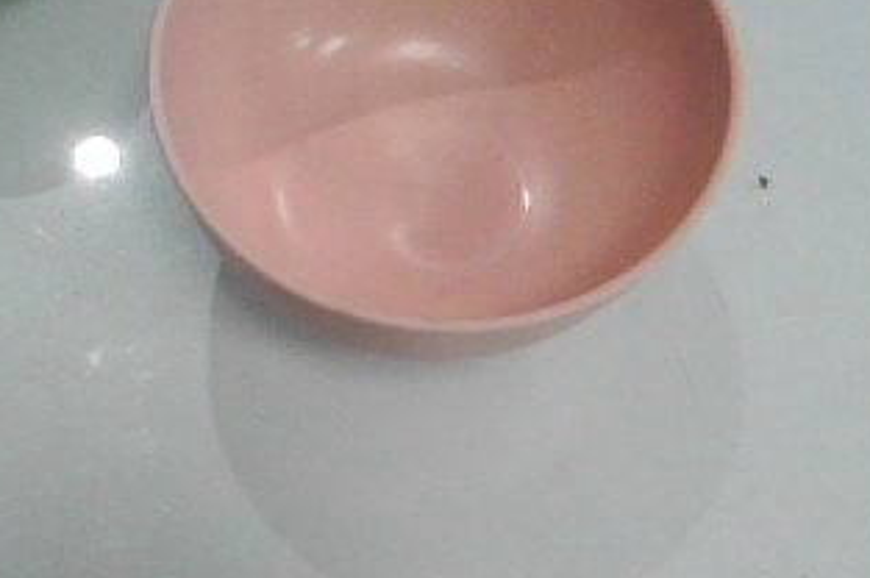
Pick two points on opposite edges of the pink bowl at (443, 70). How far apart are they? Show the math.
True size: about 13.3 cm
Edges: (154, 93), (735, 93)
Size in the image = 735 - 154 = 581 px
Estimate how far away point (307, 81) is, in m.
0.363
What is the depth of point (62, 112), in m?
0.378
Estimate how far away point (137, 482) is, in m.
0.341
